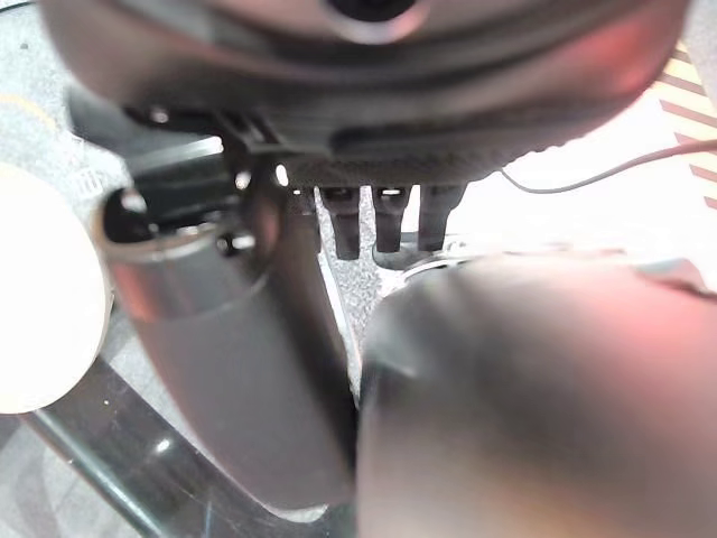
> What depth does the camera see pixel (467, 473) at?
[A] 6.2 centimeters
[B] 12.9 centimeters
[A] 6.2 centimeters
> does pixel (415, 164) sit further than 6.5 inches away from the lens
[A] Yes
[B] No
[B] No
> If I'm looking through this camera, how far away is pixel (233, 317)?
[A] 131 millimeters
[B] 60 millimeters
[B] 60 millimeters
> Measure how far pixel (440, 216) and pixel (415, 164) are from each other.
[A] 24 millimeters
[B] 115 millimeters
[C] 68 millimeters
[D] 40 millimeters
[C] 68 millimeters
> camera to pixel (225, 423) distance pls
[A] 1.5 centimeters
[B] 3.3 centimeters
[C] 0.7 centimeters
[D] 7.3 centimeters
[D] 7.3 centimeters
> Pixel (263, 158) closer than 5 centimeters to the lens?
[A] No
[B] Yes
[A] No
